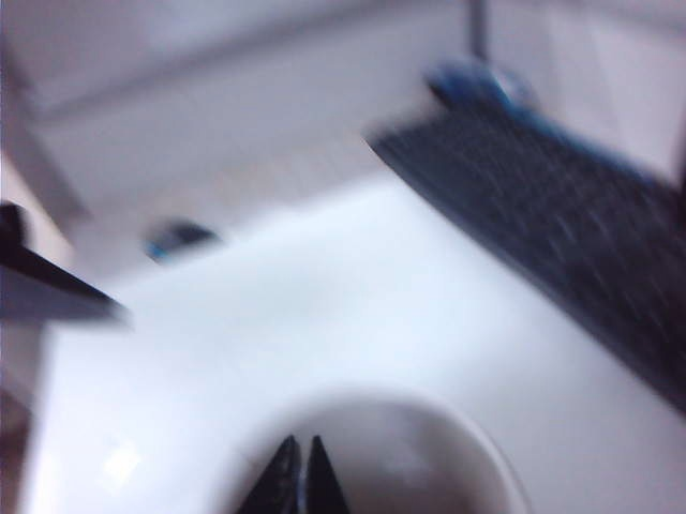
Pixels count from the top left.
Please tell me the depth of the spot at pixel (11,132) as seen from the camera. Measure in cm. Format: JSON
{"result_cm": 54.6}
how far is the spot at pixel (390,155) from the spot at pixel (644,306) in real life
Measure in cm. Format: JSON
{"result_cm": 26.6}
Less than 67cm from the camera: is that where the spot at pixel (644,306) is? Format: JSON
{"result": true}
